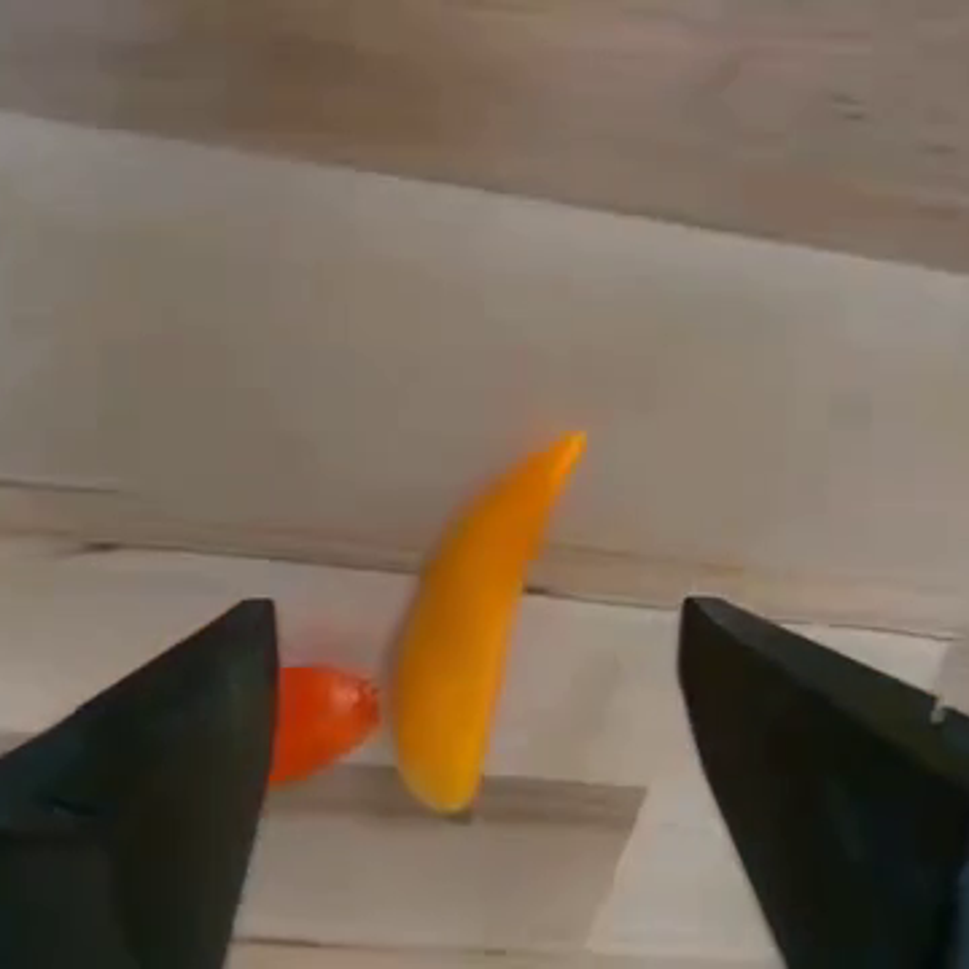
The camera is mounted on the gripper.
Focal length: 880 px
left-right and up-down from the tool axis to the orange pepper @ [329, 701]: left: 23 mm; down: 16 mm
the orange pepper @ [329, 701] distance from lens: 123 mm
